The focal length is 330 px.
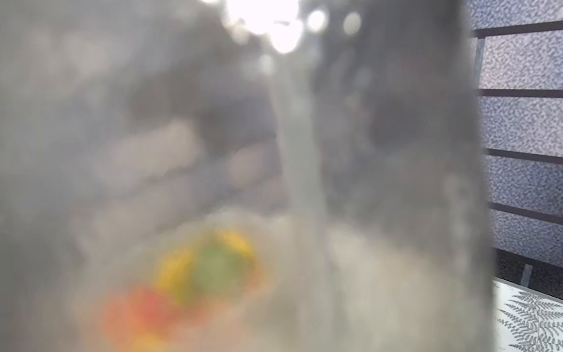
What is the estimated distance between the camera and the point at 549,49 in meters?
0.497

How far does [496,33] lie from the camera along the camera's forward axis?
1.753 feet

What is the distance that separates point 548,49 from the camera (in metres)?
0.497

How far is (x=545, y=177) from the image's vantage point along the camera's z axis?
0.541m

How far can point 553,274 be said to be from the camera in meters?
0.569

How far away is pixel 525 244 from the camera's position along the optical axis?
586 mm

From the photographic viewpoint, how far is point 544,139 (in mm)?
529

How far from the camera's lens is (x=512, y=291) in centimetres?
53.6
